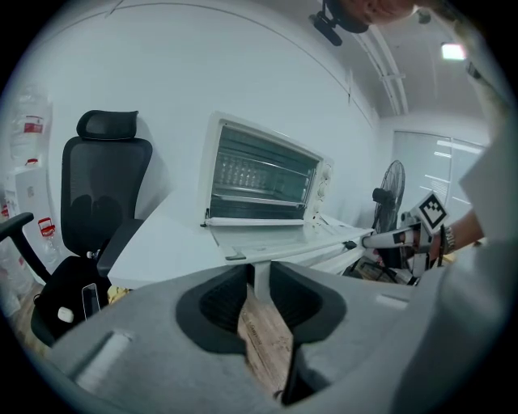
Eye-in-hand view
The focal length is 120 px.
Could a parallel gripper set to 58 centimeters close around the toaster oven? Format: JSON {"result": true}
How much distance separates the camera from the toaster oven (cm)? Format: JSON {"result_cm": 55.1}
